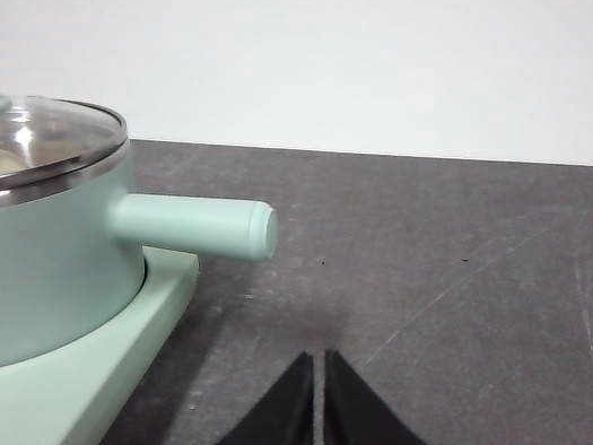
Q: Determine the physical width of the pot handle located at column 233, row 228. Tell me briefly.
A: I'd put it at 2.8 centimetres.
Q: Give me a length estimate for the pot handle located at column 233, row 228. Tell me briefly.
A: Roughly 8.5 centimetres at its longest.
